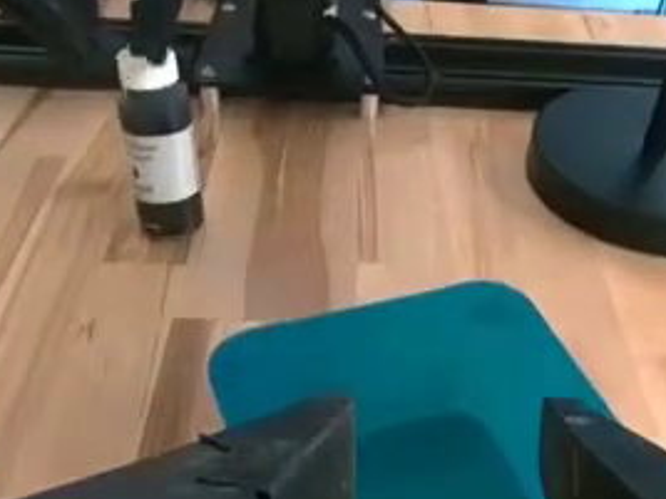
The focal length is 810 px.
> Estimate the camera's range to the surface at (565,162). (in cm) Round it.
about 47 cm
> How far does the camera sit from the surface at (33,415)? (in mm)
about 342 mm
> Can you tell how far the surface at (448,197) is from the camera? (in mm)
about 478 mm
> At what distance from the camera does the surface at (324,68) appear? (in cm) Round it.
about 55 cm
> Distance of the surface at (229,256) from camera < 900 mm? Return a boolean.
true
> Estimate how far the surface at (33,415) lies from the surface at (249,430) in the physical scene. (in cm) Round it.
about 29 cm
